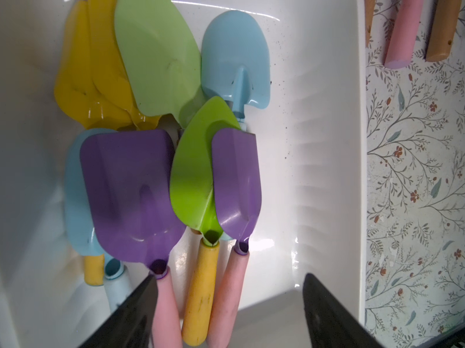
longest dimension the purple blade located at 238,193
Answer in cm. 8.7 cm
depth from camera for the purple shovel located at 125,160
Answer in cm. 13.2 cm
